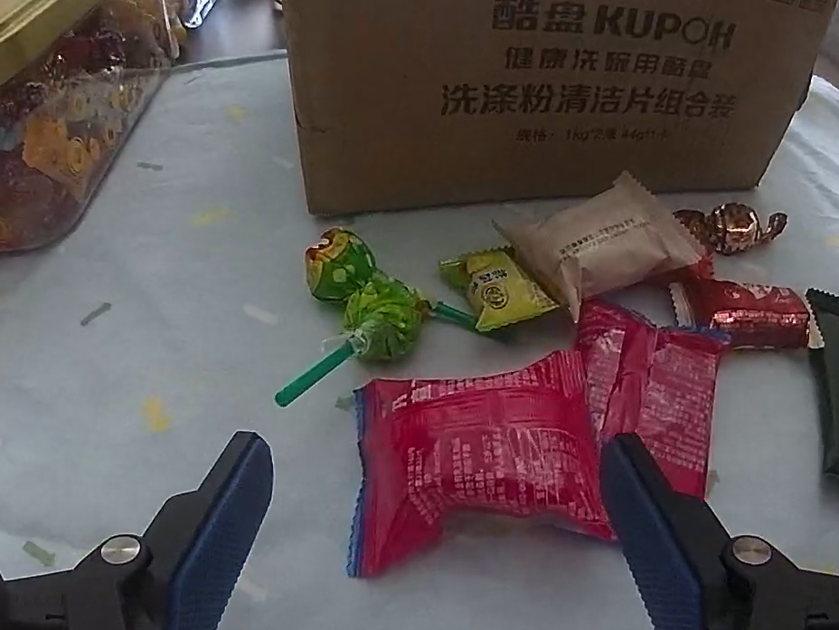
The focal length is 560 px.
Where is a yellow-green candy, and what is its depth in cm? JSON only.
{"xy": [501, 296], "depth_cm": 18.2}
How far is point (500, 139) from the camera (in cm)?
20.9
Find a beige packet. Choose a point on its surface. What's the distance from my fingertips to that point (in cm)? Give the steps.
Where the fingertips would meet: pixel (433, 440), depth: about 13.1 cm
Beige packet: pixel (600, 242), depth: about 18.4 cm
Forward = object depth - fingertip depth = 18.4 - 13.1 = 5.3 cm
Right of the fingertips: about 5.7 cm
Down from the fingertips: about -5.3 cm
Distance = sqrt(forward^2 + right^2 + down^2) = sqrt(5.3^2 + 5.7^2 + (-5.3)^2) = 9.4 cm
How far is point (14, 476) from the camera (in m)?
0.138
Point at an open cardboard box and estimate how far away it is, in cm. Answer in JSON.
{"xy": [551, 24], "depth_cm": 17.2}
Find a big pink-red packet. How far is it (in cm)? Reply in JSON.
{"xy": [483, 468], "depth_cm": 12.6}
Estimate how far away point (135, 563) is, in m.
0.067
